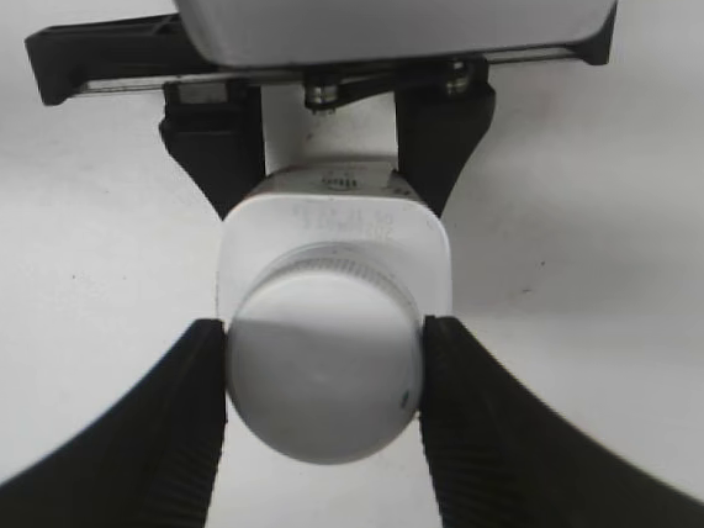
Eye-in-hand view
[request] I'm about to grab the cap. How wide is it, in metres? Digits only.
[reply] 0.036
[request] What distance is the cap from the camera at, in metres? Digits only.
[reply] 0.112
